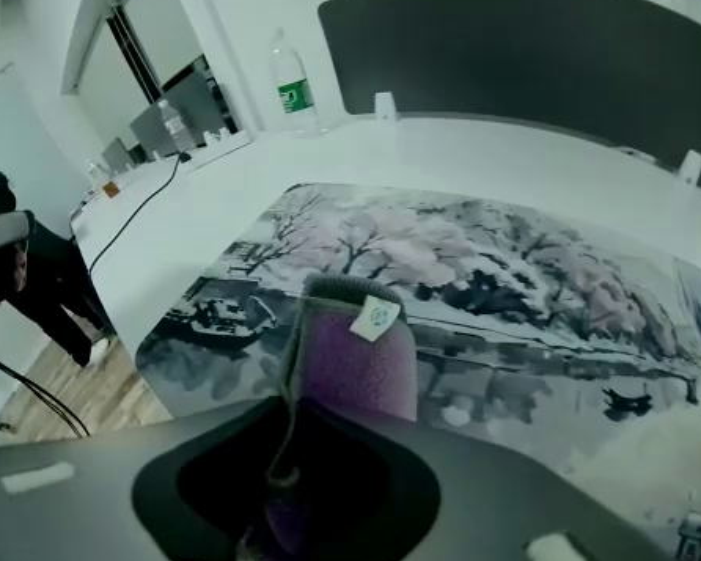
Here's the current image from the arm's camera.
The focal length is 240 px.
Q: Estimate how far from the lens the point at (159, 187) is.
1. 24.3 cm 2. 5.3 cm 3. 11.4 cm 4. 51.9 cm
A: 4
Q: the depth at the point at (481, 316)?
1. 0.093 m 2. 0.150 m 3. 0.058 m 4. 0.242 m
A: 2
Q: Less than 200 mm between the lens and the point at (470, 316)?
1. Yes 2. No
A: 1
